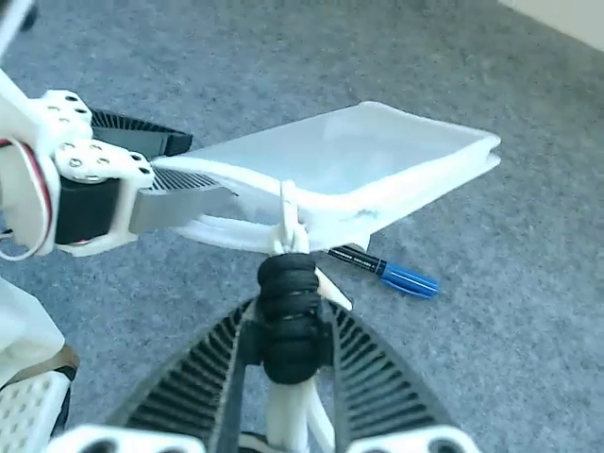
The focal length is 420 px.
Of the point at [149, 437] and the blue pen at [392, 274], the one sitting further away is the blue pen at [392, 274].
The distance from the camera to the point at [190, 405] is 8 centimetres.
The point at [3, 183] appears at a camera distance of 16 centimetres.
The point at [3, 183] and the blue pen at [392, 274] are 22 centimetres apart.
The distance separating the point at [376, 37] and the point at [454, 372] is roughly 31 centimetres.
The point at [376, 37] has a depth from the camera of 42 centimetres.
